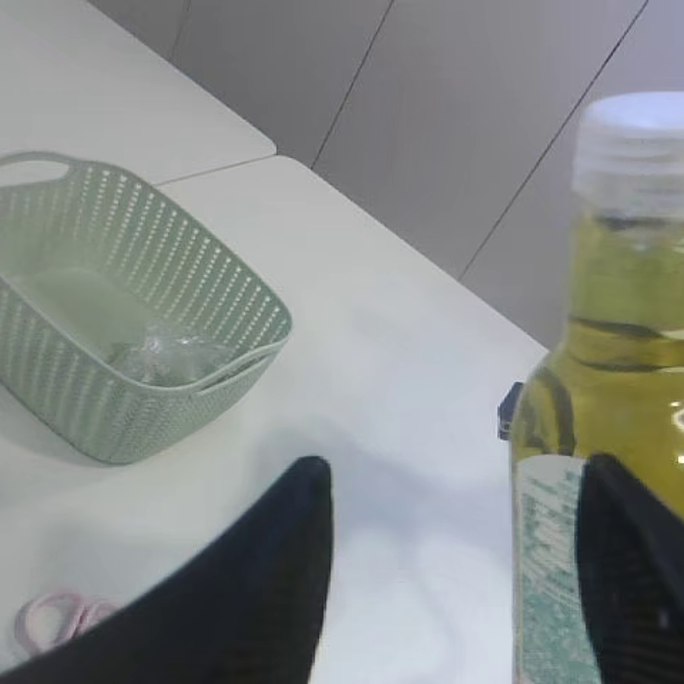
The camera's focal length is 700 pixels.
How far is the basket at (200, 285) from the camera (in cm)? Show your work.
Actual span ~ 17.5 cm
Edge pixels: (14, 396), (179, 207)
Apparent span = sqrt((179 - 14)**2 + (396 - 207)**2) = 251 px
Depth = focal length * actual span / apparent span = 700 * 17.5 / 251 = 48.8 cm
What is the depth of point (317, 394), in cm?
59.4
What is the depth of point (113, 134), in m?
0.730
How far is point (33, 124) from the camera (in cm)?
67.3
